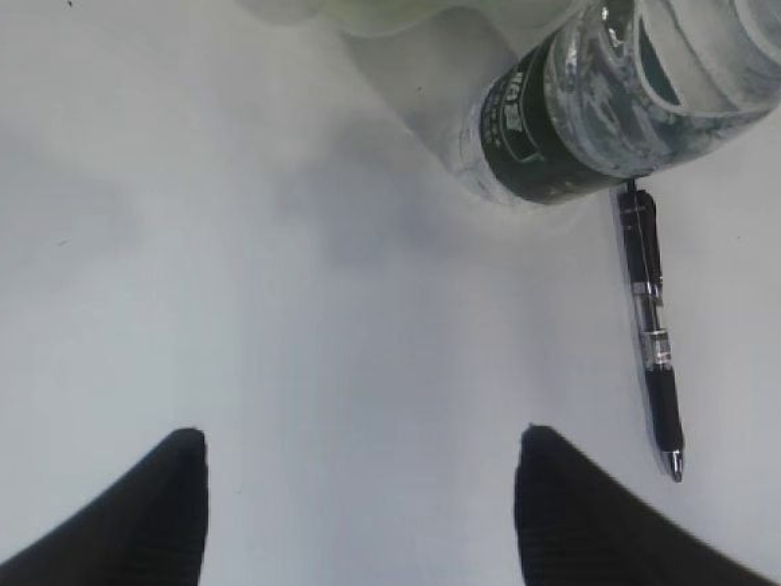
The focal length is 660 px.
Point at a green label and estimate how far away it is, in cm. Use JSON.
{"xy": [528, 157], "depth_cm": 24.3}
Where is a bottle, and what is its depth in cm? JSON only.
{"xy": [639, 86], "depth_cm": 18.4}
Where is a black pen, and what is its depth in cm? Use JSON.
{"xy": [636, 202], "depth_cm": 30.8}
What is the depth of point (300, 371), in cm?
27.8
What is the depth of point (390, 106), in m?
0.290
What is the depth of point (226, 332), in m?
0.272
